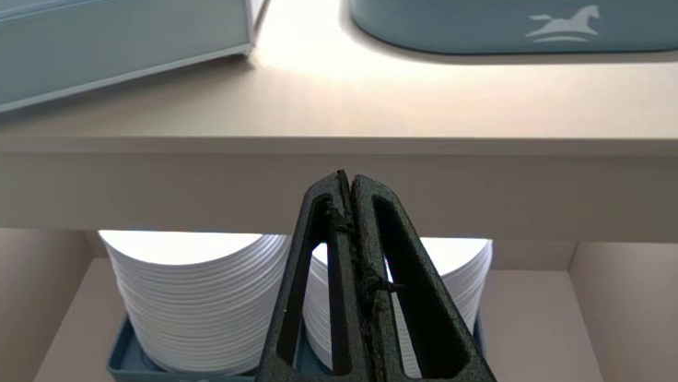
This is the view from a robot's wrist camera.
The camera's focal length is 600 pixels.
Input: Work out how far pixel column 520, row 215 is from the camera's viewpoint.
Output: roughly 46.5 cm
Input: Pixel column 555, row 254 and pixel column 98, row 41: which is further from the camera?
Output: pixel column 555, row 254
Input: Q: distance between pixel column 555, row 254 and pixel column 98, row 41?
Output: roughly 76.2 cm
